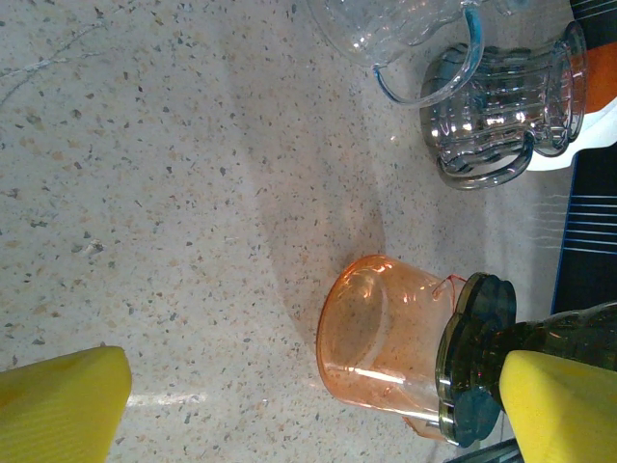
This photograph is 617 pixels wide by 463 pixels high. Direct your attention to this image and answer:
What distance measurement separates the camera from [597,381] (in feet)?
0.23

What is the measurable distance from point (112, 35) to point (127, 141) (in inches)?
1.64

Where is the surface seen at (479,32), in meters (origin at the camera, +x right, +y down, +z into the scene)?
(0.087, -0.101, 0.190)

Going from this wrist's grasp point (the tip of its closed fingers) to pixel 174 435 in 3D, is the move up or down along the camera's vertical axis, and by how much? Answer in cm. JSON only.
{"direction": "down", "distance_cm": 6.5}

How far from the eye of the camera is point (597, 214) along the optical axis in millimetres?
728

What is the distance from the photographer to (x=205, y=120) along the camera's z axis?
0.18m

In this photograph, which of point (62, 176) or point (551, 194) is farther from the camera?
point (551, 194)

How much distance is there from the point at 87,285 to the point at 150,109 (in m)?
0.08

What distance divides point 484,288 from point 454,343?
0.120 ft

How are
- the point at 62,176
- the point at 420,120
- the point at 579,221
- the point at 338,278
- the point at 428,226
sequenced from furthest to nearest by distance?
the point at 579,221 → the point at 428,226 → the point at 420,120 → the point at 338,278 → the point at 62,176

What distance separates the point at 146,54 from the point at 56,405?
142 millimetres

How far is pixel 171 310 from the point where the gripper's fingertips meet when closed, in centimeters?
10.5

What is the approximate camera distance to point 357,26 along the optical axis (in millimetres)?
236

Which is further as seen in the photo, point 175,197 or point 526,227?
point 526,227

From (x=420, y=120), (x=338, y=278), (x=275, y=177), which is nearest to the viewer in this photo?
(x=275, y=177)

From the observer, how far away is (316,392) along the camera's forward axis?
0.25m

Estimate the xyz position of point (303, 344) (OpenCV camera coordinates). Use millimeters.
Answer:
(-3, 72, 239)

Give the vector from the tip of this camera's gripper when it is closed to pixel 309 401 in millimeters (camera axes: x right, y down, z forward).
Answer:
(0, 79, 154)

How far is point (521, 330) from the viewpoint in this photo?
187 millimetres

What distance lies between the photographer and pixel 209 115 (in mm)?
182

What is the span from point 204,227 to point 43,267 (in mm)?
68

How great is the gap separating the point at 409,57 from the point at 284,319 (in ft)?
0.74

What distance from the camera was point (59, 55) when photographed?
13.7 cm

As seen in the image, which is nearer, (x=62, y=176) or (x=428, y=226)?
(x=62, y=176)

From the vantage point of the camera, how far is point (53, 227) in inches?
5.52

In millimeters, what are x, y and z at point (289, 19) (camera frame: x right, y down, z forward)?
(-11, -120, 211)

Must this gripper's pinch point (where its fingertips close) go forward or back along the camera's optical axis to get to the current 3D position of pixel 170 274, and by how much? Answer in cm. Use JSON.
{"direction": "forward", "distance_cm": 8.1}
